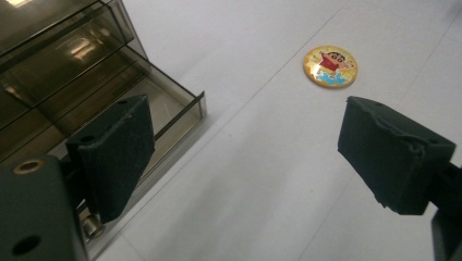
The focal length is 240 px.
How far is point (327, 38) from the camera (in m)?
0.221
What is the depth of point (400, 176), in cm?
6.8
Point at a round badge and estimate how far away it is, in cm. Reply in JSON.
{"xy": [329, 64], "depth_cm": 19.9}
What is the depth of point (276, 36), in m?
0.221
